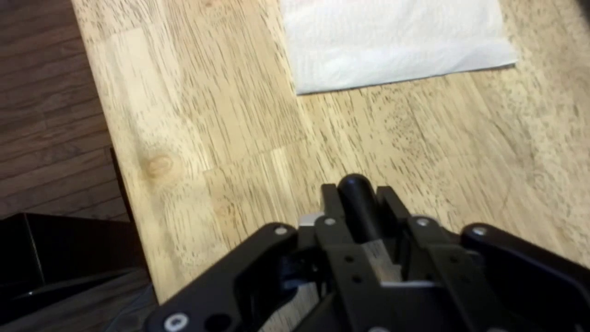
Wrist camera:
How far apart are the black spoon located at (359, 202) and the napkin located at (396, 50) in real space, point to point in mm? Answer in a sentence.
That's roughly 109 millimeters.

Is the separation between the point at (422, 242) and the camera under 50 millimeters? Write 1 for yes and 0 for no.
0

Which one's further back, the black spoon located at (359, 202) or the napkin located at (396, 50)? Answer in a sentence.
The napkin is farther.

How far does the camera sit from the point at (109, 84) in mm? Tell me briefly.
Roughly 197 millimeters.

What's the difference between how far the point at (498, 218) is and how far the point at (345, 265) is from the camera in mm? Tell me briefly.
Around 98 millimeters deeper.

